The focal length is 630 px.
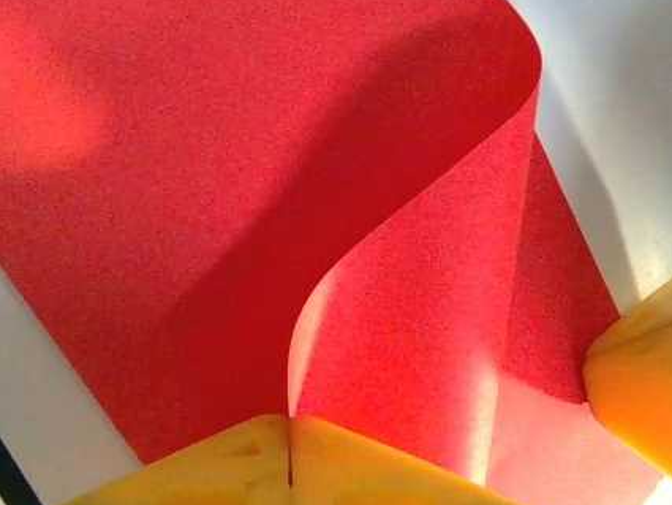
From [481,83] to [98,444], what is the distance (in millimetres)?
95

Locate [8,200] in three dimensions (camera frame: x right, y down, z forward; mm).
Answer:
(-46, -7, 83)

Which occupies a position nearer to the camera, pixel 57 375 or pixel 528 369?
pixel 57 375

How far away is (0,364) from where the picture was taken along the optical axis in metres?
0.084

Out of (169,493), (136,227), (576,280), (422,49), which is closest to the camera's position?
(169,493)

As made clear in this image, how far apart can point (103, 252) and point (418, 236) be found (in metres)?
0.051

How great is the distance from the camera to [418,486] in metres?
0.074

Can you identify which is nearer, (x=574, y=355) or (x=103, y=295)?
(x=103, y=295)

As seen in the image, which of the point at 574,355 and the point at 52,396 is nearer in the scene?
the point at 52,396

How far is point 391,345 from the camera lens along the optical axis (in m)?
0.106

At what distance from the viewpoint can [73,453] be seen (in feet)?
0.292

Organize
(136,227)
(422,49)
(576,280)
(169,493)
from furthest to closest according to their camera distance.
(576,280) > (422,49) > (136,227) > (169,493)

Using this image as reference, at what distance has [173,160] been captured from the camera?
0.095 metres

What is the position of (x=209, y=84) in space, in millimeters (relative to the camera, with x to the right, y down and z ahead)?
(-20, -27, 97)

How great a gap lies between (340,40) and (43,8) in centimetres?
4.9

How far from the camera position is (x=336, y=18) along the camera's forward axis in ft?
0.355

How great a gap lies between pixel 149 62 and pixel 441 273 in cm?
5.9

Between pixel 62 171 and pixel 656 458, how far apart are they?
12.0cm

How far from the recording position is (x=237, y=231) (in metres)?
0.100

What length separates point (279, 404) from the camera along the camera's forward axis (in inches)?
4.10

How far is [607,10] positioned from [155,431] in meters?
0.130

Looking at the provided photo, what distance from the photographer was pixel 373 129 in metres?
0.113

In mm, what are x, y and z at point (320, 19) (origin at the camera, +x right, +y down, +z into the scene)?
(-3, -40, 107)
